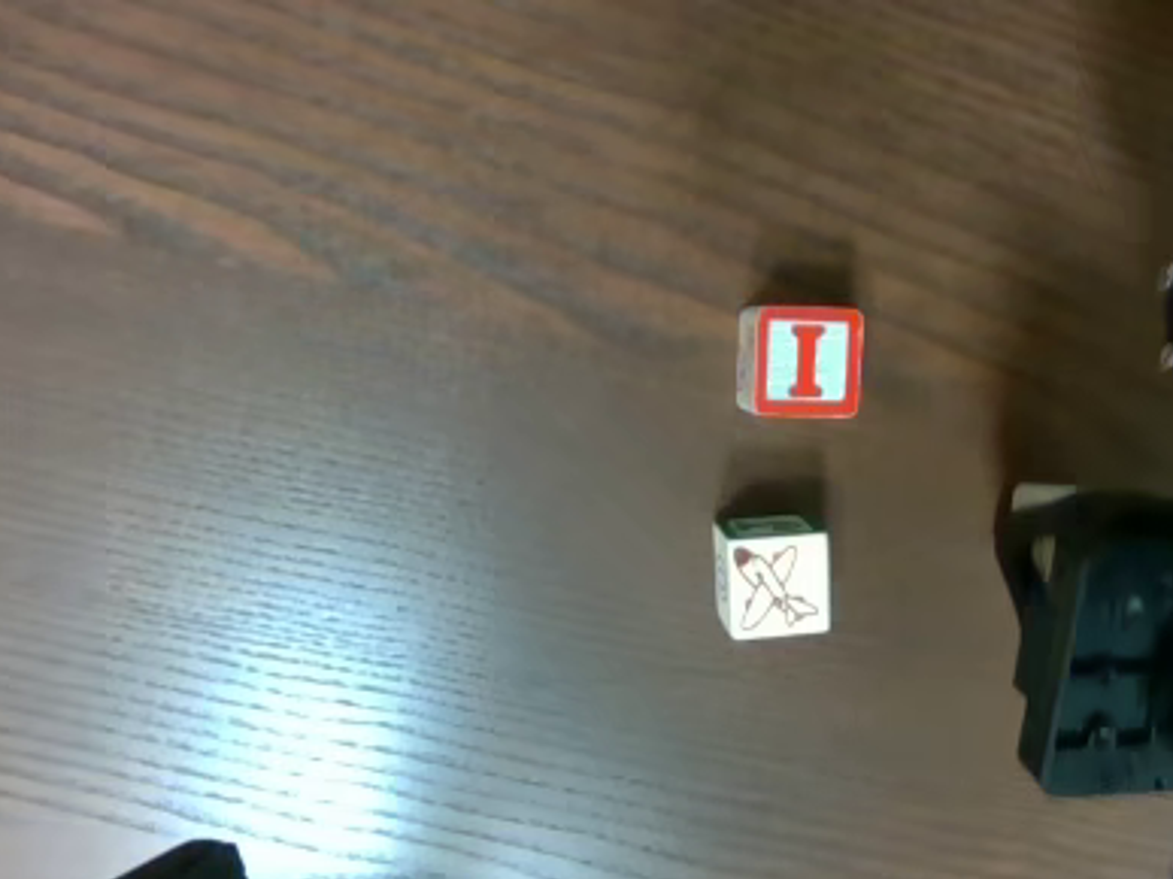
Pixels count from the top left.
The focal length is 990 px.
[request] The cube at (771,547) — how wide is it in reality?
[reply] I'd say 3.3 cm.
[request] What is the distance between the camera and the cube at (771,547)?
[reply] It's about 28.3 cm away.
